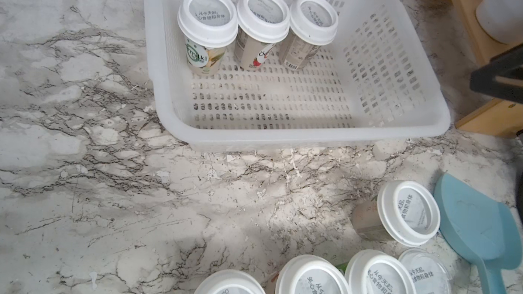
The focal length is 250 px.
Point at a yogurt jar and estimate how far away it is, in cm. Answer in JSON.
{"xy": [208, 24], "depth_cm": 28.7}
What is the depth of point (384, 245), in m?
0.338
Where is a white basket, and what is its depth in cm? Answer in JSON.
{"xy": [363, 93], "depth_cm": 37.8}
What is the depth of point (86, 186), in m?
0.275
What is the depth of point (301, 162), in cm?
35.5
